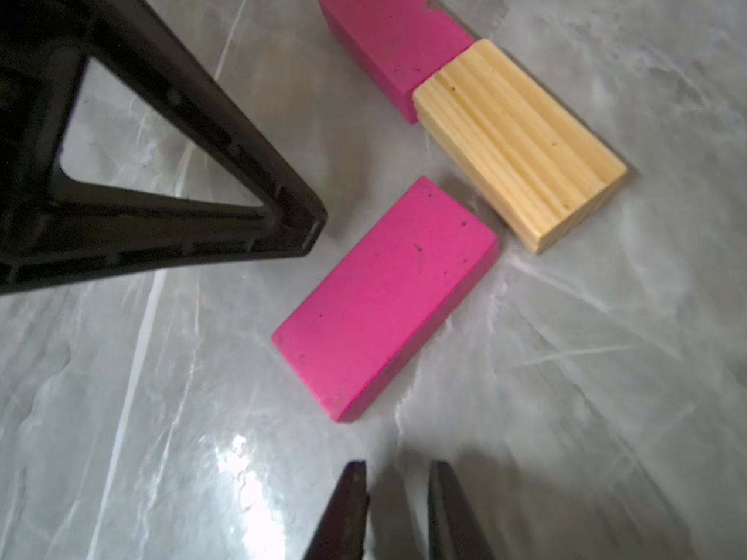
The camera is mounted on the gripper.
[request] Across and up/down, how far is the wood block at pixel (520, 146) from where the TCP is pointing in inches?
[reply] right: 1.3 inches / up: 2.6 inches
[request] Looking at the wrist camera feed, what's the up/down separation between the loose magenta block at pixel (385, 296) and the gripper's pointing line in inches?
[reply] up: 1.3 inches
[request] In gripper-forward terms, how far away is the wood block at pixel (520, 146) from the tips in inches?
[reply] 1.9 inches
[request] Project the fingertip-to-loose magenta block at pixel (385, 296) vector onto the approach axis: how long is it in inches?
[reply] 1.0 inches
